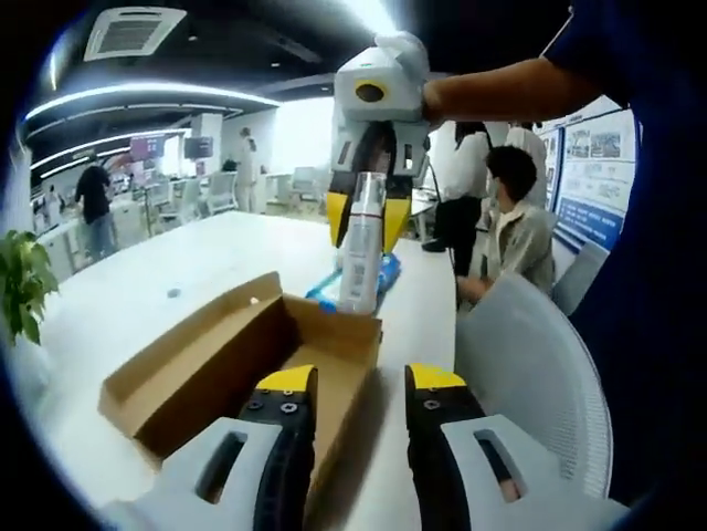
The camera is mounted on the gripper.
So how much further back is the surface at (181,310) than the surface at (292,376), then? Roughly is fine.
Just about 28 centimeters.
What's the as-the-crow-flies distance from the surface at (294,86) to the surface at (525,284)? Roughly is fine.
About 528 centimeters apart.
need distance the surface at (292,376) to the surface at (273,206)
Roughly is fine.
I'd say 498 centimeters.
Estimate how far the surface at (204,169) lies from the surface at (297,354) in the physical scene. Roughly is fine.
The distance is about 400 centimeters.
